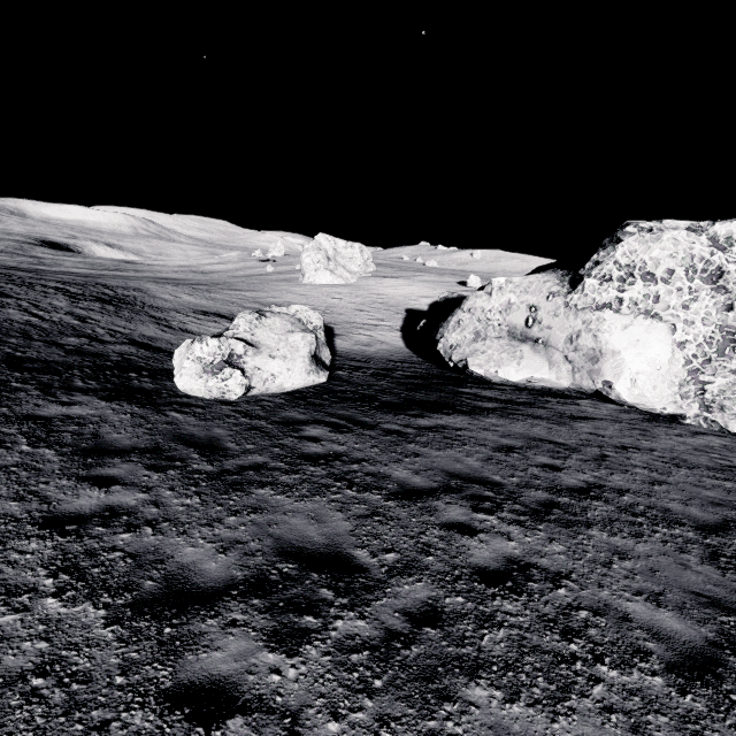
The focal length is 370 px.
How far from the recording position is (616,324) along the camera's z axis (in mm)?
13375

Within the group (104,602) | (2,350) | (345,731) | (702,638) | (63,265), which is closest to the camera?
(345,731)

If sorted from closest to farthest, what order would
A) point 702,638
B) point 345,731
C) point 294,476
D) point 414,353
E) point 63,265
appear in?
1. point 345,731
2. point 702,638
3. point 294,476
4. point 414,353
5. point 63,265

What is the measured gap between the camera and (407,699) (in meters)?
3.34

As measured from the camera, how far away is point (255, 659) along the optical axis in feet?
11.5

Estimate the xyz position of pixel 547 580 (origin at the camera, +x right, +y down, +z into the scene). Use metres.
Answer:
(2.51, 2.96, 5.13)

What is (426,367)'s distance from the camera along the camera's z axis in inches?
870

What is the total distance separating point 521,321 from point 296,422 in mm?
11977

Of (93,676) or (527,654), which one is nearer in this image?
(93,676)

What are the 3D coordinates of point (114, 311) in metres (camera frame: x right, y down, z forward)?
(-15.98, -3.59, 23.19)

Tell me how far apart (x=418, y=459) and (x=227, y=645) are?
5526 millimetres

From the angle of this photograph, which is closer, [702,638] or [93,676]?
[93,676]

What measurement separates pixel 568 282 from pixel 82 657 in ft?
57.7

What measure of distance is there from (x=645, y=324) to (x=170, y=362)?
1744 centimetres

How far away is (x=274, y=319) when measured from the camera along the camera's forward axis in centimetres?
1350

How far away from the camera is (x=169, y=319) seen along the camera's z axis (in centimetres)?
2489

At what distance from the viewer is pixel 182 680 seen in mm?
3236

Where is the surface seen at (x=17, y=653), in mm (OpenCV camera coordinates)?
(-3089, 2521, 3246)

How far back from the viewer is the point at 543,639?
4176 mm

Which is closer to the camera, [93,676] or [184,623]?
[93,676]

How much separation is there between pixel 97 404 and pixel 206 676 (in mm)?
7813

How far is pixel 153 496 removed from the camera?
5.68m

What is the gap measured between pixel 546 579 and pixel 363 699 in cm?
314
